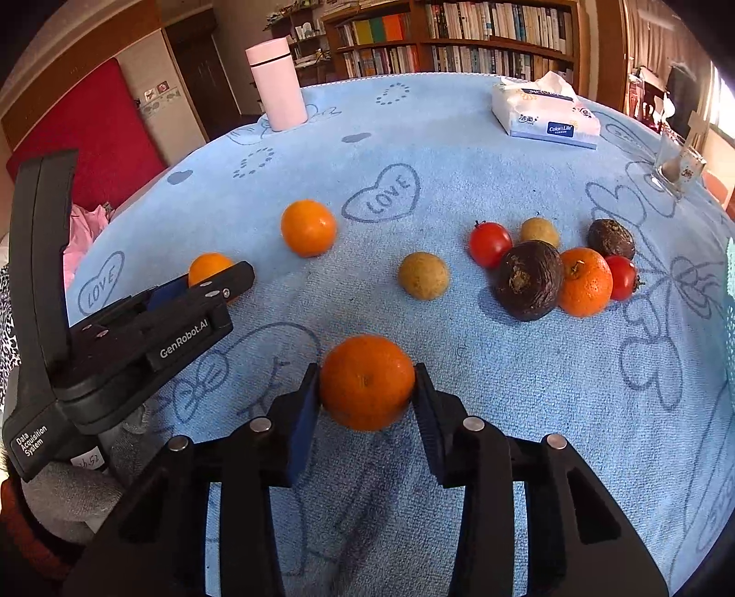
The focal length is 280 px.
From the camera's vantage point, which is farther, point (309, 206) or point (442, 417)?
point (309, 206)

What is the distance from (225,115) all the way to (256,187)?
4.111m

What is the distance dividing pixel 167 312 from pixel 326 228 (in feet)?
0.373

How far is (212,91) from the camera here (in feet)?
8.505

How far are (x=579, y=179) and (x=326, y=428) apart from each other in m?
0.285

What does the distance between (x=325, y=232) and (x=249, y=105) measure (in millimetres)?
4223

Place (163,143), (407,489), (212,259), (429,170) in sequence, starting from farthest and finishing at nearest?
(163,143), (429,170), (212,259), (407,489)

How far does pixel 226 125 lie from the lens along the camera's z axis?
3060mm

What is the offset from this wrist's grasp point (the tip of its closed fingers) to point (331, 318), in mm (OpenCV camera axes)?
(-19, -26, 31)

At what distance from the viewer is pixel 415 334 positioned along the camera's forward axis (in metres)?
0.145

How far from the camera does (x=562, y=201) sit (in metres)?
0.177

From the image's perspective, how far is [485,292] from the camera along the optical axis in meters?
0.151

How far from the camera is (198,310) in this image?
0.316 ft

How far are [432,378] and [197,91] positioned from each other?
4127 millimetres

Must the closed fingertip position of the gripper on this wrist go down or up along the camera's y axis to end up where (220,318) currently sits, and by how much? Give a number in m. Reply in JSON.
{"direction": "up", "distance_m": 0.029}

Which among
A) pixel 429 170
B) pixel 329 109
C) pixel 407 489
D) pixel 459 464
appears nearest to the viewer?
pixel 459 464

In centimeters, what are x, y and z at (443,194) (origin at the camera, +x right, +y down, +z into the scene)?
(6.3, -8.3, 20.4)

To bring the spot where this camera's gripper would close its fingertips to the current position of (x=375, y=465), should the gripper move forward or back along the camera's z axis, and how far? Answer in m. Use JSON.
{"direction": "back", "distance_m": 0.019}

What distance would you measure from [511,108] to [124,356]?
0.362 m

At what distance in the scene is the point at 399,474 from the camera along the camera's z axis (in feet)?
0.347

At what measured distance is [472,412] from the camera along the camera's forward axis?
0.115 m

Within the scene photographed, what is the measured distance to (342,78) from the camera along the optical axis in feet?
5.165

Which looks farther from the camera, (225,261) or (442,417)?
(225,261)

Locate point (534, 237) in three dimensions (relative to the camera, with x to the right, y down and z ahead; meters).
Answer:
(0.103, -0.038, 0.145)

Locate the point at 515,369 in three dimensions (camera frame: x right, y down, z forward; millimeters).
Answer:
(74, 34, 122)

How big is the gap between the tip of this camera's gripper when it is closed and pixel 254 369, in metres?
0.066

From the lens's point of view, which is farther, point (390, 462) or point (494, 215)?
point (494, 215)
